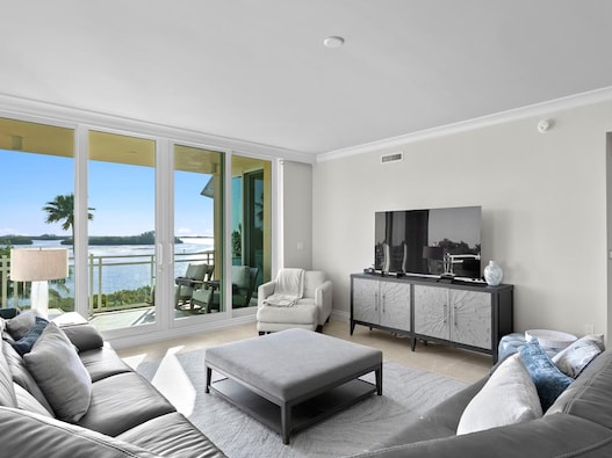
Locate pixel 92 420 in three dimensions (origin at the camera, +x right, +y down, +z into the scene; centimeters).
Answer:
(-97, 87, 168)

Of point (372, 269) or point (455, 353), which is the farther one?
point (372, 269)

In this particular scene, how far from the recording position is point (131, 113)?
3968 millimetres

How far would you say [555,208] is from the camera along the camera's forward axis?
360cm

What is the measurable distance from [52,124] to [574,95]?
17.0 feet

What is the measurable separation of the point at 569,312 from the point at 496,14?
9.41ft

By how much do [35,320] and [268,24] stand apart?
7.89ft

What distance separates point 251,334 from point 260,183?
2277 mm

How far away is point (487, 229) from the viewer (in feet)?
13.5

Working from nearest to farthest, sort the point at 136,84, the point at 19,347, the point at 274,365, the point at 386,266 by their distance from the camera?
the point at 19,347 → the point at 274,365 → the point at 136,84 → the point at 386,266

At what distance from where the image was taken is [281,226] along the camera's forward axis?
5.81 metres

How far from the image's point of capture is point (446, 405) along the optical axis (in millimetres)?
1770

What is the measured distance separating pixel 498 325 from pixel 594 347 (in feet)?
7.47

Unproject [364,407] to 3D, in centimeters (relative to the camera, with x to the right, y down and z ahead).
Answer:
(44, 135, 274)

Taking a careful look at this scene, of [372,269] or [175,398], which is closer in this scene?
[175,398]

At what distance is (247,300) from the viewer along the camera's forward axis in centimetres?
551

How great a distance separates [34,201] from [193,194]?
1701 mm

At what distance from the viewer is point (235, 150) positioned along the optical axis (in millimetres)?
5285

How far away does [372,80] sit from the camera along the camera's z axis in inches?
122

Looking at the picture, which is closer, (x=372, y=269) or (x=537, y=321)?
(x=537, y=321)

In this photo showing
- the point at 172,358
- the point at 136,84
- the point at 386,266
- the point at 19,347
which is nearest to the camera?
the point at 19,347

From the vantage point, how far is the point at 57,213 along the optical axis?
3.97m

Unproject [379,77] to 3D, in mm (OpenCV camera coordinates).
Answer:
(605, -1249, 3032)
